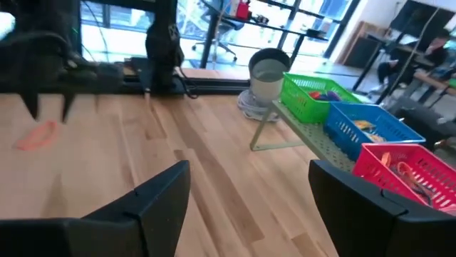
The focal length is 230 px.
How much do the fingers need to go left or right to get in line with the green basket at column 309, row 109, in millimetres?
129 millimetres to the right
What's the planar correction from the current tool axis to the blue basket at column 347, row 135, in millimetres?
184 millimetres to the right, 95 millimetres down
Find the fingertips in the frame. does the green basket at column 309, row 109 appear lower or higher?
higher
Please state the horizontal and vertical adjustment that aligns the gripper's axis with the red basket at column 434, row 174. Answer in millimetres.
307 millimetres to the right, 139 millimetres down
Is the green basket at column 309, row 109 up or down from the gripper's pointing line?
down
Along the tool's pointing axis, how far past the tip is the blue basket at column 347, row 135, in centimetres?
approx. 26.6 centimetres
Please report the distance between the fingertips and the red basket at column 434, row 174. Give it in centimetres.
approx. 40.0 centimetres
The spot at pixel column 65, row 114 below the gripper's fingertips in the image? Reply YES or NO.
NO
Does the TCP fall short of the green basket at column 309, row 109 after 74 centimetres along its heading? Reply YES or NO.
NO
